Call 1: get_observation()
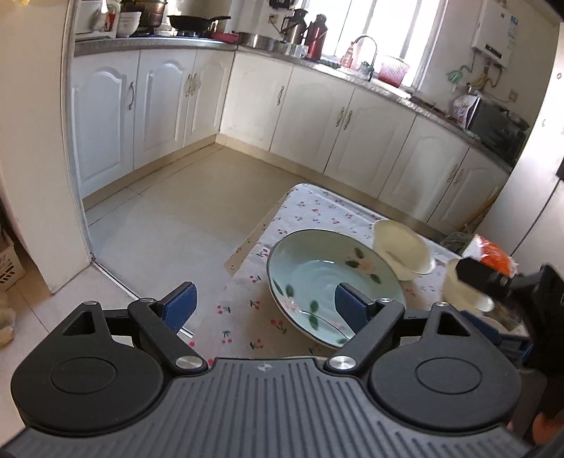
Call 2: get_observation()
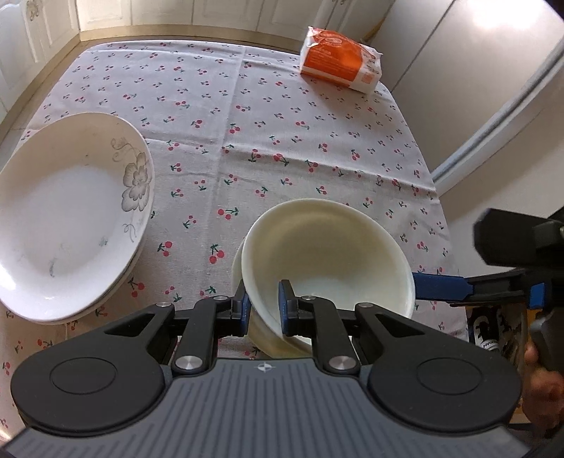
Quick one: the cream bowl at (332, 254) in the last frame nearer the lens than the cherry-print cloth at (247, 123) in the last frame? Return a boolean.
true

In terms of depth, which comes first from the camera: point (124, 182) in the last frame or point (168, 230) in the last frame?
point (124, 182) in the last frame

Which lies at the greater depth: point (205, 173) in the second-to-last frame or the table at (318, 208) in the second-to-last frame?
point (205, 173) in the second-to-last frame

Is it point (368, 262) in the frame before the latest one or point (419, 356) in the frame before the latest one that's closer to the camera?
point (419, 356) in the frame before the latest one

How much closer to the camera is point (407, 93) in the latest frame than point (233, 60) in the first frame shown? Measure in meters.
0.68

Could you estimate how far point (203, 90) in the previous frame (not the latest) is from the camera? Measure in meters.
1.21

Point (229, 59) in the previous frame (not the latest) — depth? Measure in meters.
1.26

